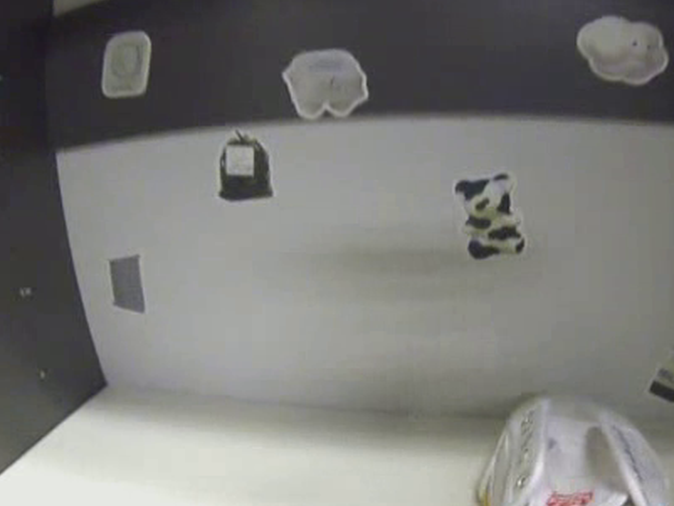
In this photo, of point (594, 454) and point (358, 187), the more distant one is point (358, 187).
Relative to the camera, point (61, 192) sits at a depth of 14 in.
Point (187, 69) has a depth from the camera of 12 in.
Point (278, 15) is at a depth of 11 in.
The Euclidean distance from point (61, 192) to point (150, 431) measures 8 in.
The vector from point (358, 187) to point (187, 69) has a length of 5 in.
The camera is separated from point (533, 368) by 12 in.
